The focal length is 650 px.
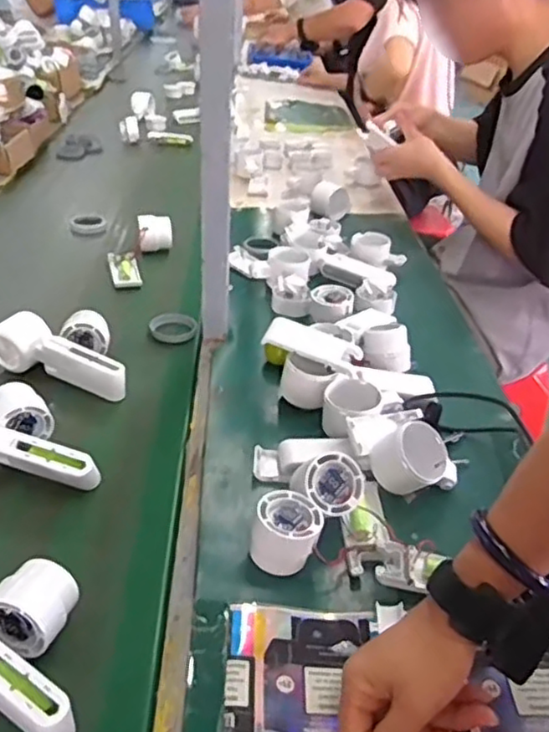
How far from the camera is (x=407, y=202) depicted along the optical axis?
2079 millimetres

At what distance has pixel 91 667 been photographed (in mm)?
455

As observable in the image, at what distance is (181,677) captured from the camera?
43.4 centimetres

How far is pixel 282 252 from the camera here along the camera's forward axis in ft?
3.076

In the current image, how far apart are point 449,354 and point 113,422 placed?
40.8 centimetres

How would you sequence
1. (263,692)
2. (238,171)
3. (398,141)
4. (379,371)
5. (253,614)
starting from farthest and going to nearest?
(238,171)
(398,141)
(379,371)
(253,614)
(263,692)

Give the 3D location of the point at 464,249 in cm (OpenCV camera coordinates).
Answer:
(37.0, -22.3, 129.3)

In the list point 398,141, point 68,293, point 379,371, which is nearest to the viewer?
point 379,371

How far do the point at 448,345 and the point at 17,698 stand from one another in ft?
1.987

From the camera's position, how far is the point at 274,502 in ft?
1.721

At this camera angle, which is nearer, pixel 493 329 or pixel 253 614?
pixel 253 614

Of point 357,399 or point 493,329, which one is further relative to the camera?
point 493,329

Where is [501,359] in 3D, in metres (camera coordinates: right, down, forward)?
(0.431, -0.011, 1.237)

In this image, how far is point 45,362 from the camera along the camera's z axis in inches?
29.20

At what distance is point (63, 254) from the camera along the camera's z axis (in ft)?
3.465

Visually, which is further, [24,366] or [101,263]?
[101,263]

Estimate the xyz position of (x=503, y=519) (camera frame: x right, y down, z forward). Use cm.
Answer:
(14.1, 9.5, 39.3)

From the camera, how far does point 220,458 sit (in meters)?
0.623

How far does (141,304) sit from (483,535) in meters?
0.643

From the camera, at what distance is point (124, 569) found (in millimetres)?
523

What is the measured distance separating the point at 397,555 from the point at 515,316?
0.802 m

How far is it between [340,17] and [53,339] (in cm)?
234.9

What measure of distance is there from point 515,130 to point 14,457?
101.5 cm
